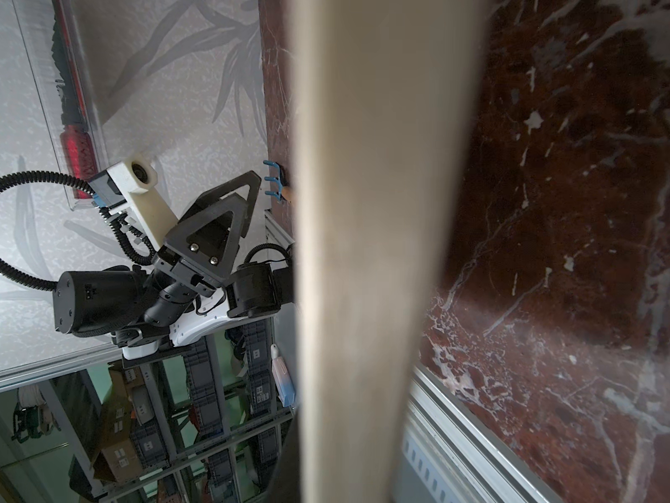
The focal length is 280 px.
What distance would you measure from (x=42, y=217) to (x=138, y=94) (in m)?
0.31

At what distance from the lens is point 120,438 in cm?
200.0

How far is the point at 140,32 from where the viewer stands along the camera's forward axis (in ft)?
1.79

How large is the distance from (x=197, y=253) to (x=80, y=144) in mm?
418

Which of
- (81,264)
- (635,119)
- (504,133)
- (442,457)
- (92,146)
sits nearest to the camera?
(635,119)

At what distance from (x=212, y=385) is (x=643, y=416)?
251.8cm

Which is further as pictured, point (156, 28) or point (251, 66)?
point (251, 66)

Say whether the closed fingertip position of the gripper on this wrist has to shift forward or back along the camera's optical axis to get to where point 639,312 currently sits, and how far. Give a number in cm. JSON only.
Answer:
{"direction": "forward", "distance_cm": 4.9}

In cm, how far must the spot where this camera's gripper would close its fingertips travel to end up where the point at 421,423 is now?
26.8

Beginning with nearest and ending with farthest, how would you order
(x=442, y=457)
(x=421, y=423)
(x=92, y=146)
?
(x=442, y=457)
(x=421, y=423)
(x=92, y=146)

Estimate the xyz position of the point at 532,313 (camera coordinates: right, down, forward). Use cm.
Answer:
(12.8, 3.8, 18.8)

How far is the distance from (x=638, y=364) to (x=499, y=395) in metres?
0.10

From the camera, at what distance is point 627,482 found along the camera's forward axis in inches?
6.27

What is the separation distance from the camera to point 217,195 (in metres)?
0.31

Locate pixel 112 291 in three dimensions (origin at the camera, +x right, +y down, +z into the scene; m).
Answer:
(-0.230, 0.038, 0.283)

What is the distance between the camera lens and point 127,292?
0.964ft

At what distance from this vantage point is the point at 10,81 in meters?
0.48

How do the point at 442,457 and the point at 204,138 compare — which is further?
the point at 204,138

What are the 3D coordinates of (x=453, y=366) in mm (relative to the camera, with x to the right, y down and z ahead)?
(106, 97, 258)

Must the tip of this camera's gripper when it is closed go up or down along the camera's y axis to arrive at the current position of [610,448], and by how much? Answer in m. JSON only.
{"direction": "down", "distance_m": 0.052}

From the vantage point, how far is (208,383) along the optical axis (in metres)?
2.18

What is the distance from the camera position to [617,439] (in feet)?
0.52

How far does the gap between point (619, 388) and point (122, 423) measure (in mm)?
2844

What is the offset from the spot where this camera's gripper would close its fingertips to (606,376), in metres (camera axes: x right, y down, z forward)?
(0.151, 0.012, 0.063)

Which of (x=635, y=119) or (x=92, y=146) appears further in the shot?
(x=92, y=146)

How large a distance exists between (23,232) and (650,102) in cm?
89.2

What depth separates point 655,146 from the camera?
0.13 metres
